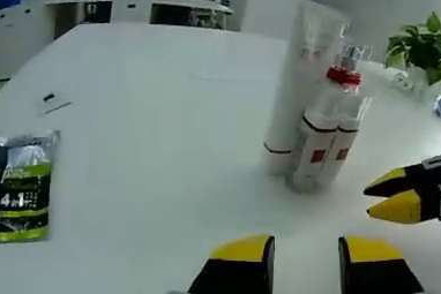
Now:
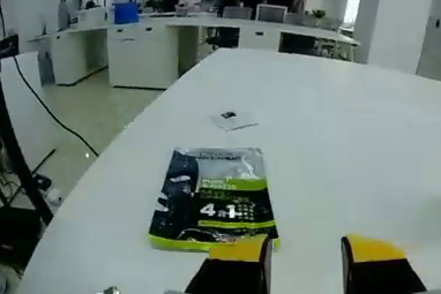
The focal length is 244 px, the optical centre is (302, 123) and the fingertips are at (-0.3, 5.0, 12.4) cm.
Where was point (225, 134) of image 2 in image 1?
[41, 118]
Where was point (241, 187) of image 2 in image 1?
[33, 173]
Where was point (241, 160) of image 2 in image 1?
[40, 145]
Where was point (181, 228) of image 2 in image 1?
out of view
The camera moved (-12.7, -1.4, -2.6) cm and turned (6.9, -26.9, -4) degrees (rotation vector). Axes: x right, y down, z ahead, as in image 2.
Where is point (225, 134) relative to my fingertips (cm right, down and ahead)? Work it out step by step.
In image 1: (41, 118)
Lens distortion: too large to triangulate
Depth: about 35.3 cm
Right of the camera: about -11.6 cm
Down from the camera: about 1.6 cm
Offset = (right, down, depth) - fingertips = (-11.6, 1.6, 35.3) - (-0.3, 5.0, 12.4) = (-11.3, -3.4, 22.9) cm
If I closed now, would that point be between the fingertips? no
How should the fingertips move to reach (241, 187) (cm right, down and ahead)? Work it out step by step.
In image 1: (33, 173)
Lens distortion: too large to triangulate
Depth: about 25.6 cm
Right of the camera: about -6.7 cm
Down from the camera: about 7.0 cm
Offset = (right, down, depth) - fingertips = (-6.7, 7.0, 25.6) - (-0.3, 5.0, 12.4) = (-6.4, 2.0, 13.2) cm
If I closed now, would that point be between the fingertips? no
